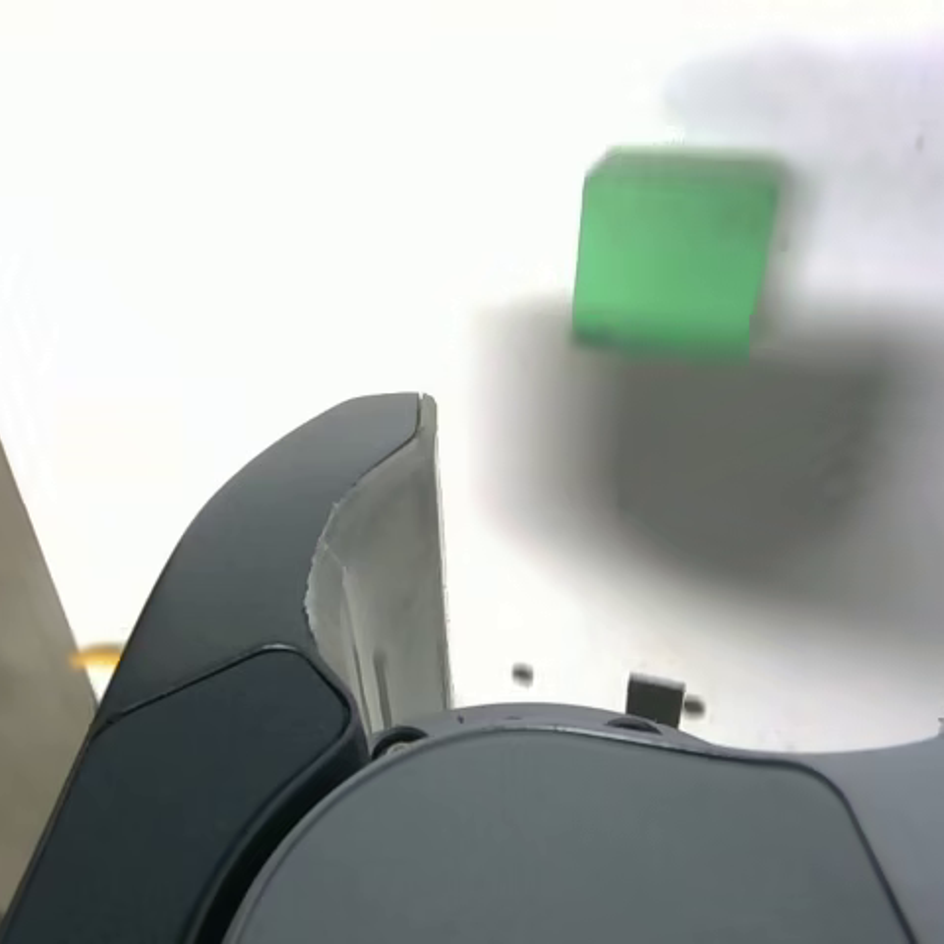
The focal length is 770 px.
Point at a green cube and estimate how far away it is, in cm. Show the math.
Pixel: (677, 225)
Edges: (662, 349), (685, 154)
Size in pixels = √((685 - 662)² + (349 - 154)²) = 196 px
True size ≈ 4.9 cm
Distance from the camera = focal length × true size / size in pixels = 770 × 4.9 / 196 = 19.3 cm
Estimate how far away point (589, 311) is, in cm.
19.4
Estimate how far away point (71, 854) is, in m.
0.060
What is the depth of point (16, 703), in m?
2.009
